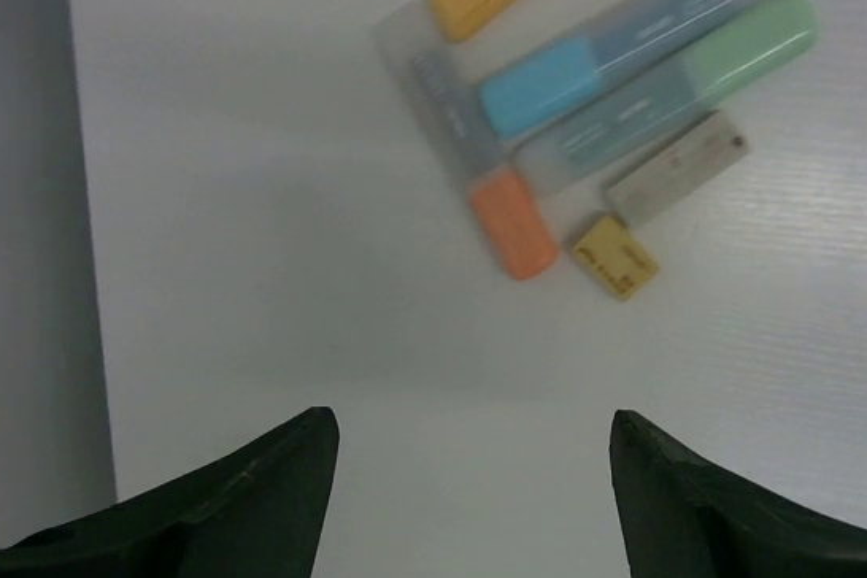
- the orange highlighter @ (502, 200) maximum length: 102 millimeters
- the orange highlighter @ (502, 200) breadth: 21 millimeters
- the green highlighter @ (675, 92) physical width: 25 millimeters
